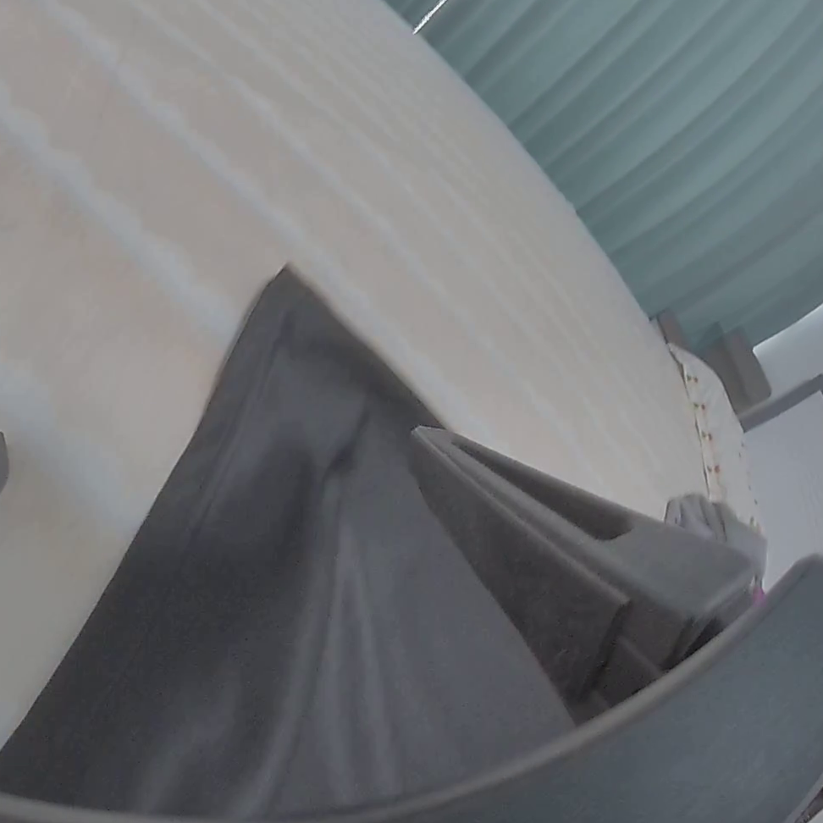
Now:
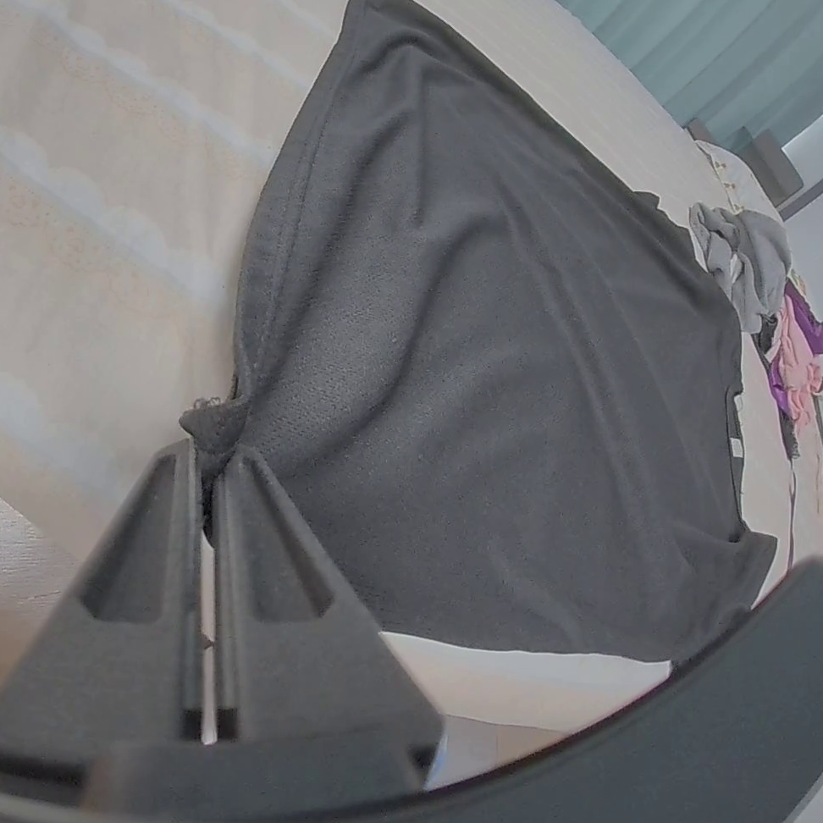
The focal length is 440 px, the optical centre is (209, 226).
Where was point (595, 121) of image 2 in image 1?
[597, 430]
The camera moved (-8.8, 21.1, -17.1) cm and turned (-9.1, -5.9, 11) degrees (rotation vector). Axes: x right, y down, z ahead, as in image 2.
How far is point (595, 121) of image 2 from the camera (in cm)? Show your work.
In image 1: (597, 430)
Lens distortion: too large to triangulate
Depth by eye ≈ 46.2 cm
